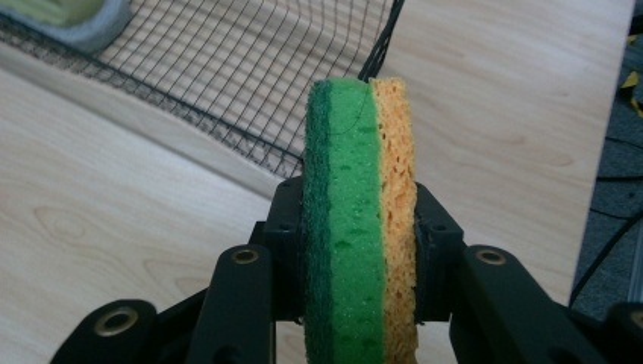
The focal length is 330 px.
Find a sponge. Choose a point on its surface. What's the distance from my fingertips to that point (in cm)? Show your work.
Where the fingertips would meet: at (347, 200), depth ≈ 11.2 cm
Sponge: at (358, 156), depth ≈ 7.4 cm
Forward = object depth - fingertip depth = 7.4 - 11.2 = -3.8 cm
Right of the fingertips ≈ 0.0 cm
Down from the fingertips ≈ -1.2 cm
Straight-line distance = √(forward² + right² + down²) = √((-3.8)² + 0.0² + (-1.2)²) = 4.0 cm
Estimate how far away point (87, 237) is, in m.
0.246
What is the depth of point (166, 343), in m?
0.062
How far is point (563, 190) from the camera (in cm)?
26.6
